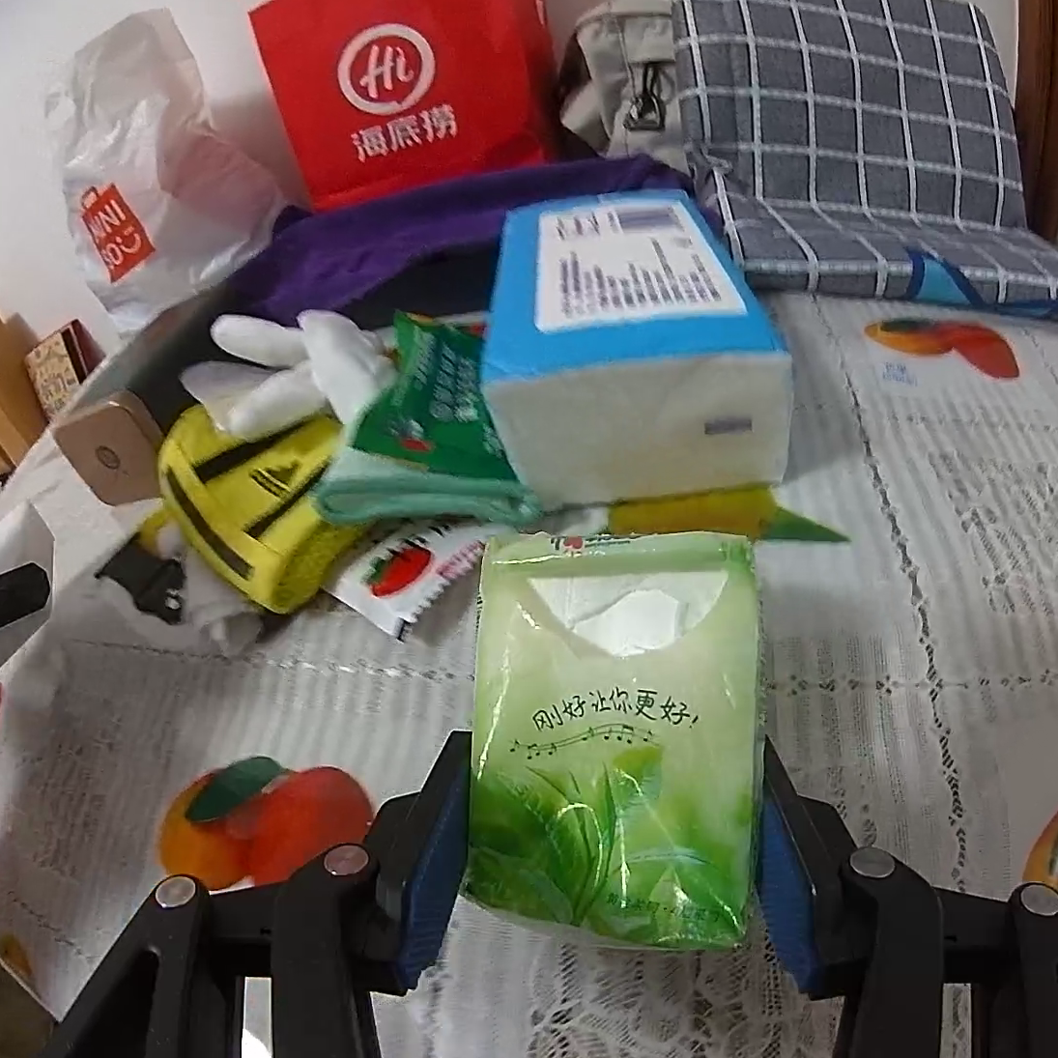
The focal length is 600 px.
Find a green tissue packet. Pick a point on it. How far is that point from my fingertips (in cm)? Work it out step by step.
Where the fingertips would meet: pixel (613, 759), depth ≈ 12.9 cm
Green tissue packet: pixel (617, 741), depth ≈ 10.1 cm
Forward = object depth − fingertip depth = 10.1 − 12.9 = -2.8 cm
Right of the fingertips ≈ 0.0 cm
Down from the fingertips ≈ -1.1 cm
Straight-line distance = √(forward² + right² + down²) = √((-2.8)² + 0.0² + (-1.1)²) = 3.0 cm
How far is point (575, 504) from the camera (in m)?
0.196
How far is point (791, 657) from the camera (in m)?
0.156
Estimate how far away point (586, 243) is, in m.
0.201
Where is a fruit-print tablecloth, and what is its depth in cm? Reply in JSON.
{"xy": [1033, 557], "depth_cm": 16.5}
